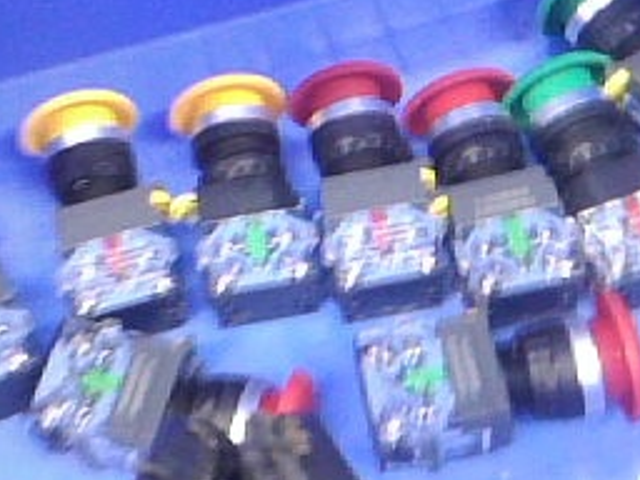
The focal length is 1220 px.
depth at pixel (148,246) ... 36.9 cm
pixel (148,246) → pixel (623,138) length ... 14.9 cm
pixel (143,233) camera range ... 37.0 cm
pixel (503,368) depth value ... 35.3 cm
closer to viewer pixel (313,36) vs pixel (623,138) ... Pixel (623,138)
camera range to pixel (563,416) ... 35.8 cm
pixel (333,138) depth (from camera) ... 38.7 cm
